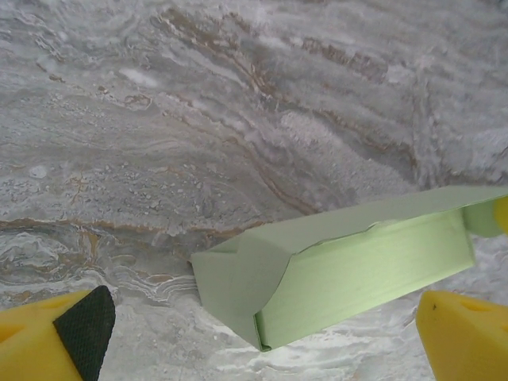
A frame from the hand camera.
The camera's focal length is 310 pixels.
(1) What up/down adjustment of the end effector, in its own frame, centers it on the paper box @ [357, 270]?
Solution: 3.2 cm down.
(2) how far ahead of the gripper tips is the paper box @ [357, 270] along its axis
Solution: Roughly 5.7 cm.
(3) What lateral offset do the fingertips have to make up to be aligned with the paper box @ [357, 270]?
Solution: 4.9 cm to the right.
